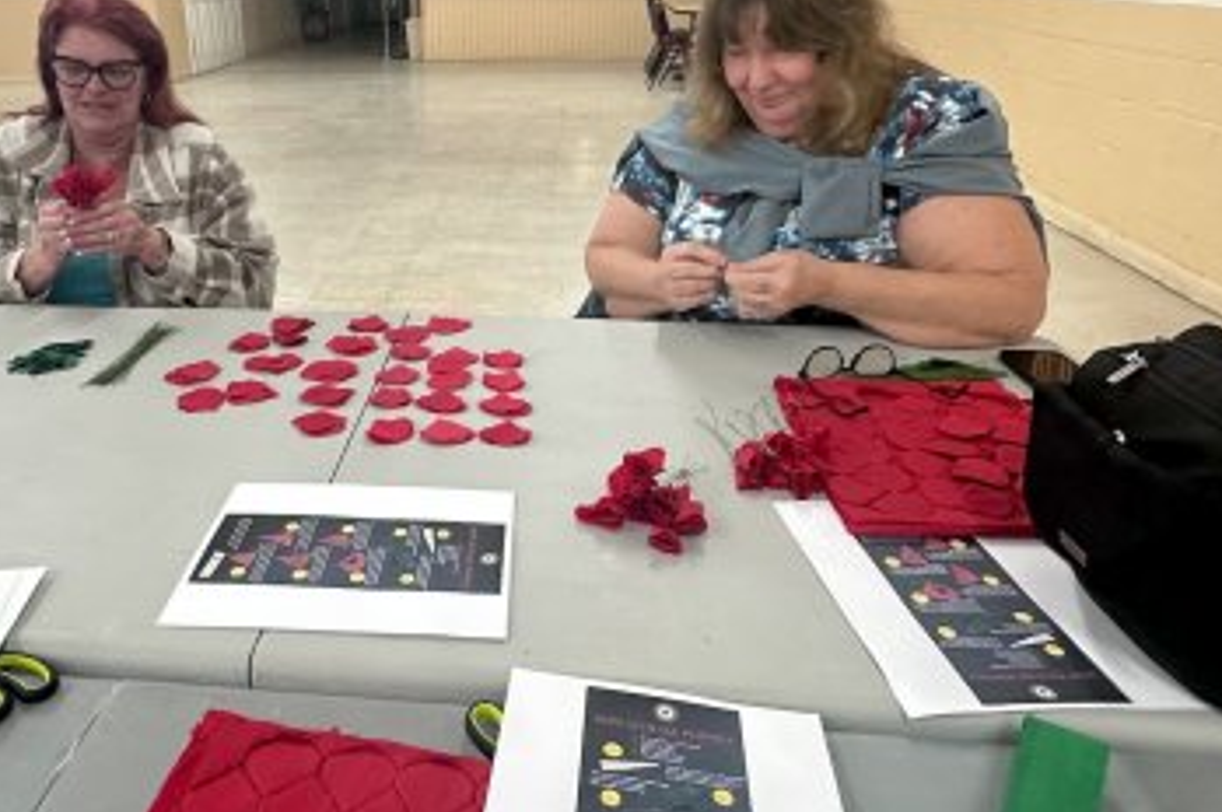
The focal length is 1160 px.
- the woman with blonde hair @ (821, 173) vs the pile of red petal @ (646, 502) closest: The pile of red petal
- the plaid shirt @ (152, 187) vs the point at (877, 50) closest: The point at (877, 50)
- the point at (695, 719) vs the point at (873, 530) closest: The point at (695, 719)
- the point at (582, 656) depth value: 80.3 cm
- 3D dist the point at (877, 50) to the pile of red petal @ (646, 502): 70.0 cm
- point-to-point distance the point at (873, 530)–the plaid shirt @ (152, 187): 109.0 cm
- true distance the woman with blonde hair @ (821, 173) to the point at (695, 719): 78.4 cm
